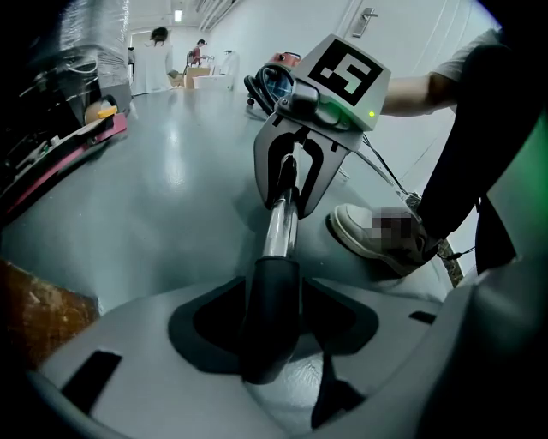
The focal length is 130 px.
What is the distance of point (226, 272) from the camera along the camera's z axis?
0.152 m

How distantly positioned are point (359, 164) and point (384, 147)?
28.5 cm

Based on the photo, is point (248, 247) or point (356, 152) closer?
point (248, 247)

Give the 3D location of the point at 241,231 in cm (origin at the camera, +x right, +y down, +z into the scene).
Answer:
(-5.0, 2.1, 19.3)

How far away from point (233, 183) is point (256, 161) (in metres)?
0.117

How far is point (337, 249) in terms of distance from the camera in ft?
0.756

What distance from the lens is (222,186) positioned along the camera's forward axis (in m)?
0.234

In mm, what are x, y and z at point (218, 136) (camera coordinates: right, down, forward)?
(-173, -254, 350)

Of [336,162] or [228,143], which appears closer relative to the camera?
[336,162]

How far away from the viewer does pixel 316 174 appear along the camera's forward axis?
140mm

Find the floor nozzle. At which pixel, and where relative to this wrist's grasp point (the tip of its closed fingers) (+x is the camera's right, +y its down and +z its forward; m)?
(272, 291), offset (-0.009, 0.002, -0.021)

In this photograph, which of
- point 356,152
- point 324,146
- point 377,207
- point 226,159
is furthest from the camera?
point 356,152

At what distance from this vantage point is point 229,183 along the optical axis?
244 mm

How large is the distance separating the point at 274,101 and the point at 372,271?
0.752 metres

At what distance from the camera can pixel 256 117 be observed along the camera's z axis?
585 millimetres

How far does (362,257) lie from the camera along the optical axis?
0.782ft

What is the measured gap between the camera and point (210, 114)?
468mm

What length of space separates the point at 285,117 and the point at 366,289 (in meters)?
0.307
